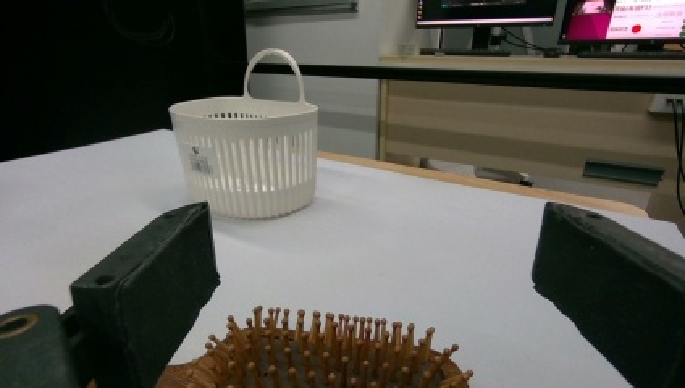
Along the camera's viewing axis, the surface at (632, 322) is 66 millimeters out.
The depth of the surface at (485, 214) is 359 millimeters.
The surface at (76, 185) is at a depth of 437 millimeters.
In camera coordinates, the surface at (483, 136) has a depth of 1392 millimeters.
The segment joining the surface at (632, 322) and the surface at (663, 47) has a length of 1764 millimeters.
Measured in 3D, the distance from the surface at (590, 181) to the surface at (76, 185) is 1491 millimeters.
